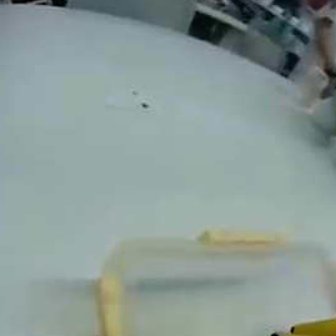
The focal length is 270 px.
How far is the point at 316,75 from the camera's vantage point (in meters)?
0.732

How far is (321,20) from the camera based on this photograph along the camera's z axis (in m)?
1.153

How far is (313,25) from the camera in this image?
4.010ft

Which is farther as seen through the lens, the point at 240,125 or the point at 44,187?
the point at 240,125

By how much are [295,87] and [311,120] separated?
1.202 feet

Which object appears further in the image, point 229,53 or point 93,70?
point 229,53

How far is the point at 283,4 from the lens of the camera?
3829 mm

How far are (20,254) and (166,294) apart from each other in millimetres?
111

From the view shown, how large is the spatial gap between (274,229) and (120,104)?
0.253 m

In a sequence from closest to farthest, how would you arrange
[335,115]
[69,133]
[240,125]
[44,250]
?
[44,250] → [69,133] → [240,125] → [335,115]

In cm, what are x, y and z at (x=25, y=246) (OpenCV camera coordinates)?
(-10.6, 5.3, 16.8)

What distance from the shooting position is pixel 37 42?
1.436 ft

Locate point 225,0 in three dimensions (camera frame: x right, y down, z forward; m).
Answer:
(0.817, -2.727, 3.560)

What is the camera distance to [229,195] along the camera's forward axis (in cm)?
29.3

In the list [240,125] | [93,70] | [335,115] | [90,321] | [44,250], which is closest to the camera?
[90,321]

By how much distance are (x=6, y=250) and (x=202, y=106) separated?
36.8 cm

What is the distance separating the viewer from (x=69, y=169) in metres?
0.237

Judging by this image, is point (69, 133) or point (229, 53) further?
point (229, 53)

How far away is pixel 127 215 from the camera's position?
0.223m

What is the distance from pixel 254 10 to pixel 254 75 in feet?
14.415

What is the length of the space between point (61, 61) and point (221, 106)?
29.4cm

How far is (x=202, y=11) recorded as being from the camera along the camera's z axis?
2.525 m

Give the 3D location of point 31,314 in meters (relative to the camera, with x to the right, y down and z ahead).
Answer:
(-0.091, 0.088, 0.135)
